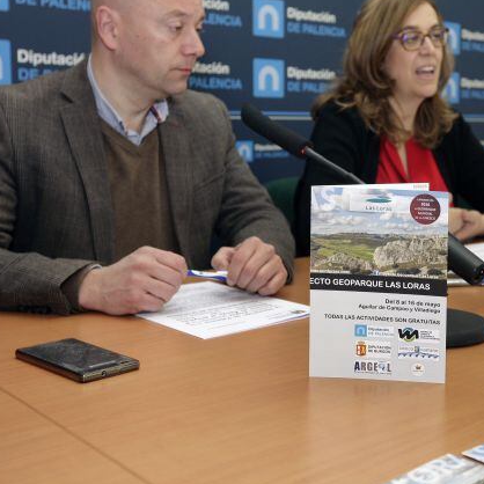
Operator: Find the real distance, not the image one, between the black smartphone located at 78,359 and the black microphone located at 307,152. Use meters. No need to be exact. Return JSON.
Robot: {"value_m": 0.4}
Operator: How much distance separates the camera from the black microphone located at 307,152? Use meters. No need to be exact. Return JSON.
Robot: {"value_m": 1.6}
